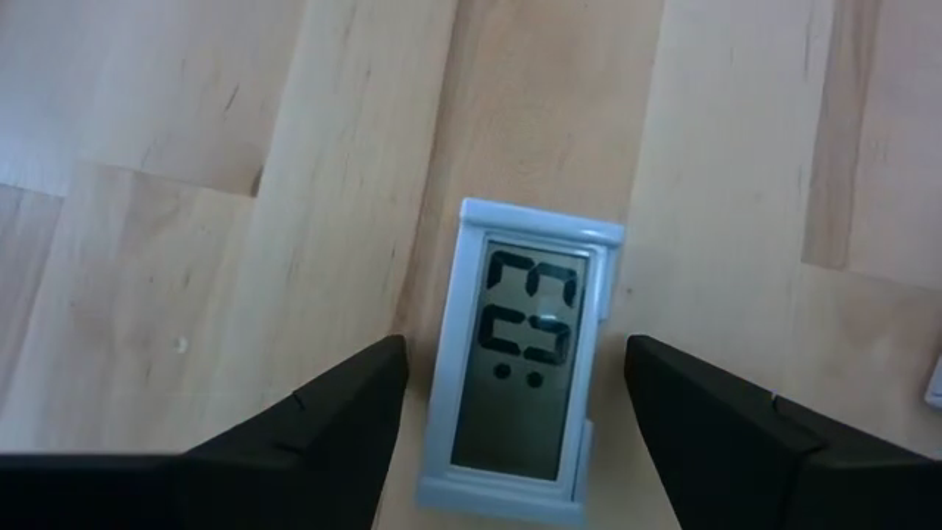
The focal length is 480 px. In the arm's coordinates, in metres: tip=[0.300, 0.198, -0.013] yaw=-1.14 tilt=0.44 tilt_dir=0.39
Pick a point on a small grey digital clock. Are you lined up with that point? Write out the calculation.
Small grey digital clock: pixel (514, 367)
Where the gripper would land: (519, 352)
Gap right in the picture: about -0.002 m
Gap up in the picture: about -0.002 m
Picture right, in the arm's axes = (cos(yaw), sin(yaw)) = (cos(-1.14), sin(-1.14)) = (0.418, -0.909)
Picture up, in the arm's axes = (-sin(yaw), cos(yaw)) = (0.909, 0.418)
Move = gap right * picture right + gap up * picture up = -0.002 * (0.418, -0.909) + (-0.002) * (0.909, 0.418) = (-0.003, 0.001) m
Target = tip + move = (0.300, 0.198) + (-0.003, 0.001) = (0.297, 0.199) m
Length of the move = sqrt((-0.003)^2 + 0.001^2) = 0.003 m
Lined up (within 0.02 m)? 0.003 < 0.02, so yes
